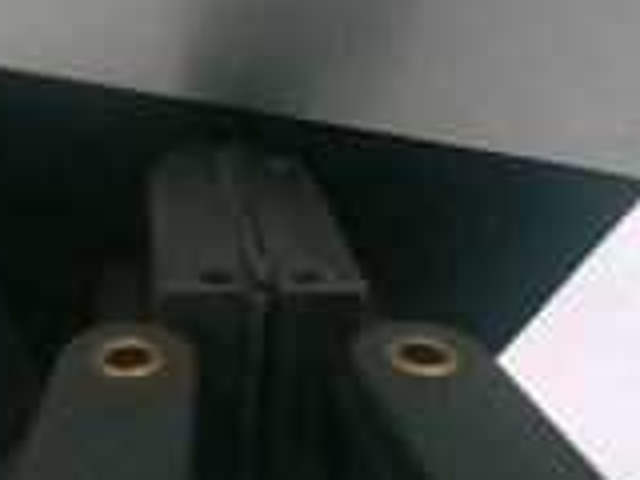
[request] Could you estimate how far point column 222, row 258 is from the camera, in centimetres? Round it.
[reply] around 8 cm
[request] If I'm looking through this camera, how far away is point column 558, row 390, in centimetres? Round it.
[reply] around 24 cm
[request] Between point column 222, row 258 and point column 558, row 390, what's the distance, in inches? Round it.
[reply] around 7 in
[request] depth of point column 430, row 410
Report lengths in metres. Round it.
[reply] around 0.06 m
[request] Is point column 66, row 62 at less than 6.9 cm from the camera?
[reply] no
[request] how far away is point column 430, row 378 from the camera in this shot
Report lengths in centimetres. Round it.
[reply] around 7 cm
